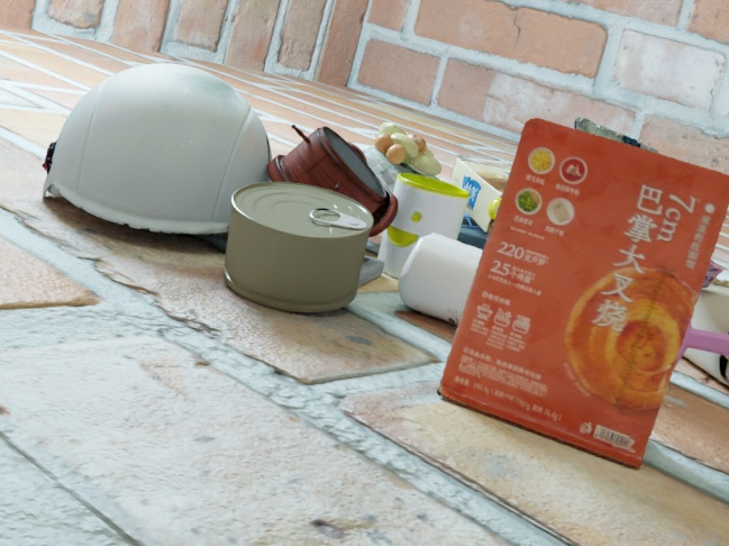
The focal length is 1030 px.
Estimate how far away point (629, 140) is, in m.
1.011
